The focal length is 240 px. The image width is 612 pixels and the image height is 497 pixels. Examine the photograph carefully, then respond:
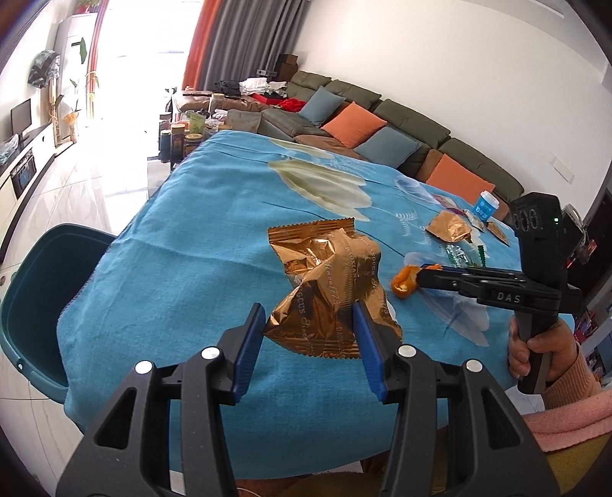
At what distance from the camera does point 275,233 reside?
0.153 meters

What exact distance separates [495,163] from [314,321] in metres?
1.808

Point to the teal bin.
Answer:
(46, 268)

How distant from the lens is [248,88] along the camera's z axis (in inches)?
88.88

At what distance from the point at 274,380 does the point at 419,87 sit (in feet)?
7.461

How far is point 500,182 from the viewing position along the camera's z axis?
1142 mm

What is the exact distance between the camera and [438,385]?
0.062m

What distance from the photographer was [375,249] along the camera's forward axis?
5.55 inches

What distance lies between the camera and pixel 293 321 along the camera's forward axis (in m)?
0.116

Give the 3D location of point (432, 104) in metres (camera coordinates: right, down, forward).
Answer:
(1.040, -1.191, 1.502)

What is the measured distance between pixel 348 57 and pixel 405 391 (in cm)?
298.8

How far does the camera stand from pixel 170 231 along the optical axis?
0.555 feet

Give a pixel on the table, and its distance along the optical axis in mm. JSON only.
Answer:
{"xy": [172, 268], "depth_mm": 145}

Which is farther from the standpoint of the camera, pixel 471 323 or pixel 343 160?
pixel 343 160

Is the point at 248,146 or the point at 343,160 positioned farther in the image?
the point at 343,160

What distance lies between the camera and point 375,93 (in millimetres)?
1904

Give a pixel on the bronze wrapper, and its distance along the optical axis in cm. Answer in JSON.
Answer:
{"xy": [331, 291], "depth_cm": 11.7}

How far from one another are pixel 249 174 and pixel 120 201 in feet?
4.788

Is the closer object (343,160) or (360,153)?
(343,160)

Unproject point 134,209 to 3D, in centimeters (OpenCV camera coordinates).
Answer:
(-106.6, -22.8, 114.4)
